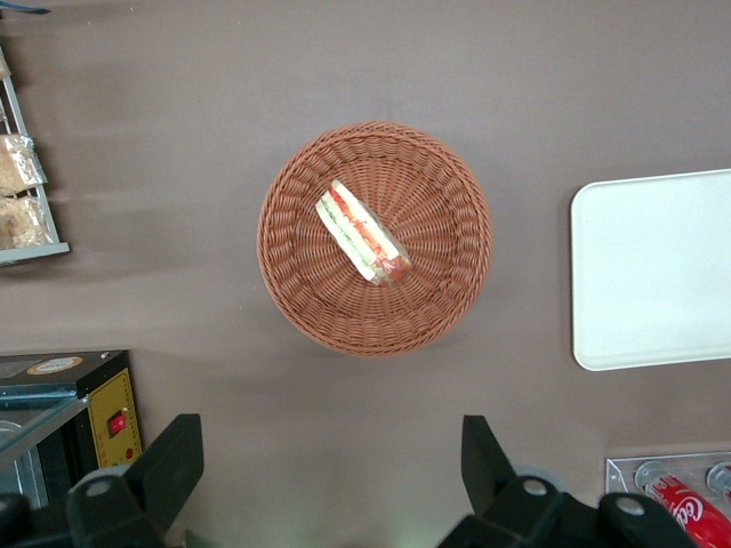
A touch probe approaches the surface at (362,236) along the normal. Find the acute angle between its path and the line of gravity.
around 39°

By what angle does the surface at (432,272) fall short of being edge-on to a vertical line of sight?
around 83°

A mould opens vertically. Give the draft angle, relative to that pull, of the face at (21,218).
around 75°

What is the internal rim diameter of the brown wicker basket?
around 0.273 m

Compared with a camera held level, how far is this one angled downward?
around 80°

